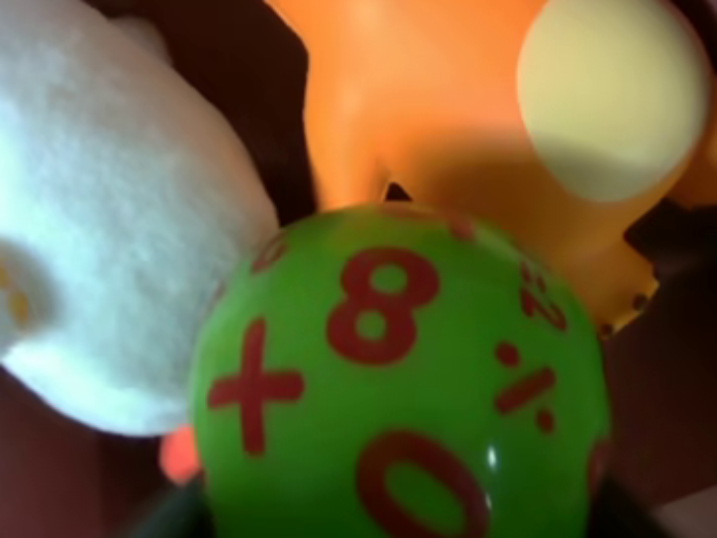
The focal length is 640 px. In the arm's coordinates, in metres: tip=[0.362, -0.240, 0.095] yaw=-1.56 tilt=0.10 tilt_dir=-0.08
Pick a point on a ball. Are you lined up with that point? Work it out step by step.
Ball: pixel (399, 398)
Where the gripper would land: (402, 235)
Gap right in the image ≈ -0.001 m
Gap up in the image ≈ 0.025 m (measured in the arm's xy plane; from this camera angle, the point appears below the landing spot)
Image right, in the arm's axes = (cos(yaw), sin(yaw)) = (cos(-1.56), sin(-1.56)) = (0.011, -1.000)
Image up, in the arm's axes = (-sin(yaw), cos(yaw)) = (1.000, 0.011)
Move = gap right · image right + gap up · image up = -0.001 · (0.011, -1.000) + 0.025 · (1.000, 0.011) = (0.025, 0.001) m
Target = tip + move = (0.362, -0.240) + (0.025, 0.001) = (0.387, -0.239) m
Length of the move = √(0.025² + 0.001²) = 0.025 m
Lined up (within 0.02 m)? 0.025 ≥ 0.02, so no
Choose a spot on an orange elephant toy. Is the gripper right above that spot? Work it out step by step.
Orange elephant toy: pixel (518, 95)
Where the gripper would land: (402, 235)
Gap right in the image ≈ 0.019 m
Gap up in the image ≈ 0.050 m
Image right, in the arm's axes = (cos(yaw), sin(yaw)) = (cos(-1.56), sin(-1.56)) = (0.011, -1.000)
Image up, in the arm's axes = (-sin(yaw), cos(yaw)) = (1.000, 0.011)
Move = gap right · image right + gap up · image up = 0.019 · (0.011, -1.000) + 0.050 · (1.000, 0.011) = (0.050, -0.018) m
Target = tip + move = (0.362, -0.240) + (0.050, -0.018) = (0.412, -0.258) m
Length of the move = √(0.050² + (-0.018)²) = 0.053 m
Lined up (within 0.02 m)? 0.053 ≥ 0.02, so no
